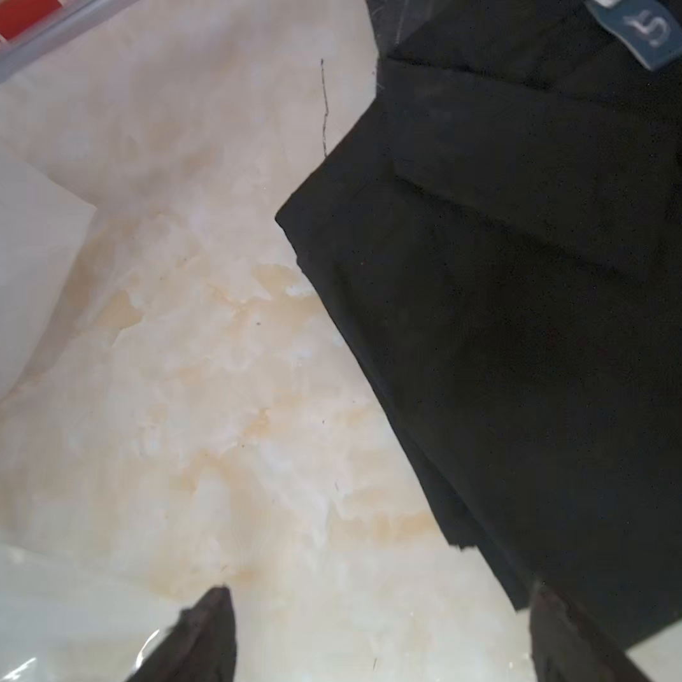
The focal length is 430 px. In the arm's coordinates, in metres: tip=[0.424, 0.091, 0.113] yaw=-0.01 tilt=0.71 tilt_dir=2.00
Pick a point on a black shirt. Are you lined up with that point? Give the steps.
Black shirt: at (647, 279)
Going straight down, the gripper lands at: (452, 541)
Gap right in the picture: about 0.075 m
Gap up in the picture: about 0.091 m
Picture right, in the arm's axes = (cos(yaw), sin(yaw)) = (cos(-0.01), sin(-0.01)) = (1.000, -0.010)
Picture up, in the arm's axes = (-sin(yaw), cos(yaw)) = (0.010, 1.000)
Move = gap right * picture right + gap up * picture up = 0.075 * (1.000, -0.010) + 0.091 * (0.010, 1.000) = (0.076, 0.090) m
Target = tip + move = (0.424, 0.091) + (0.076, 0.090) = (0.500, 0.181) m
Length of the move = sqrt(0.076^2 + 0.090^2) = 0.118 m
Lined up (within 0.02 m)? 0.118 >= 0.02, so no
